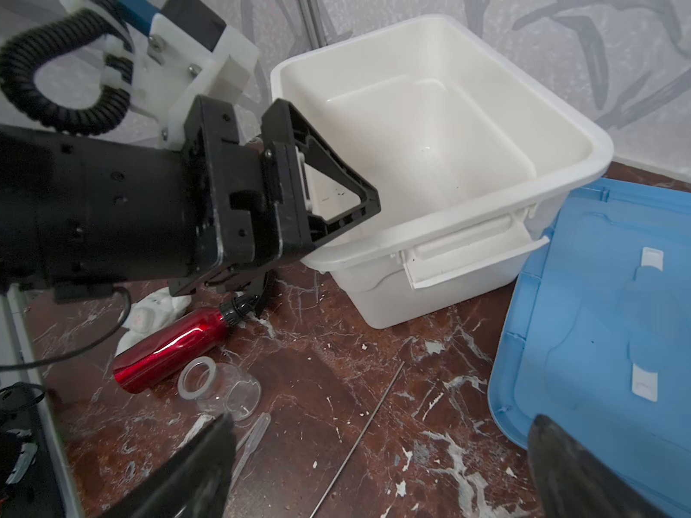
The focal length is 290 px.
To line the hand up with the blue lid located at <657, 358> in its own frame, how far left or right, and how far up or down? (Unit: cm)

26.6 cm right, then 11.2 cm down

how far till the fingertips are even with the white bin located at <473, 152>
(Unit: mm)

331 mm

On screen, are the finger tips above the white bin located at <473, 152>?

no

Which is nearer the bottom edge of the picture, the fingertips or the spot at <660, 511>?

the spot at <660, 511>

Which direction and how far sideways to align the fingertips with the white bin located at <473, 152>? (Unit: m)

0.127 m right

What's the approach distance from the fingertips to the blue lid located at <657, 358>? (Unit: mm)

141 mm

